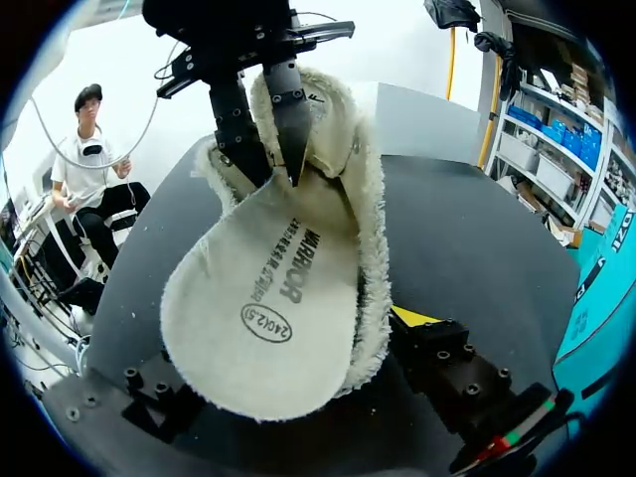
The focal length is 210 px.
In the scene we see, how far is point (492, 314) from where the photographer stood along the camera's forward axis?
11.8 centimetres

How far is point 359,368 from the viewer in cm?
6.5

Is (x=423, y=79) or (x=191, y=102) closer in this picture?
(x=191, y=102)

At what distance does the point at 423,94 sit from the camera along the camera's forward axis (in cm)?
28.9

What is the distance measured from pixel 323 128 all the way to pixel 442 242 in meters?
0.153

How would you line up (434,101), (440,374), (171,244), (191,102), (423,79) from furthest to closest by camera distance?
1. (423,79)
2. (191,102)
3. (434,101)
4. (171,244)
5. (440,374)

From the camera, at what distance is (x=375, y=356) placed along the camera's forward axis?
68 millimetres

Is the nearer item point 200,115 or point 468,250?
point 468,250

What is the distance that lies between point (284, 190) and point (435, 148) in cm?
40.2

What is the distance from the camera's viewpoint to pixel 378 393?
0.089 m

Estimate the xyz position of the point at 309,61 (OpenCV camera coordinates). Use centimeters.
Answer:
(-7.0, -116.6, 102.7)

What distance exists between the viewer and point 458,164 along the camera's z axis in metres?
0.384

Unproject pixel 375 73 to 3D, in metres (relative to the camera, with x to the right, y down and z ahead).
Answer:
(0.406, -1.206, 1.156)

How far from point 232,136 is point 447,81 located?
1.493 metres

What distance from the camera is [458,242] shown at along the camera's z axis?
183 millimetres

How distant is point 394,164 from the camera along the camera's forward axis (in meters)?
0.332

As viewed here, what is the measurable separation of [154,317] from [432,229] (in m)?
0.268
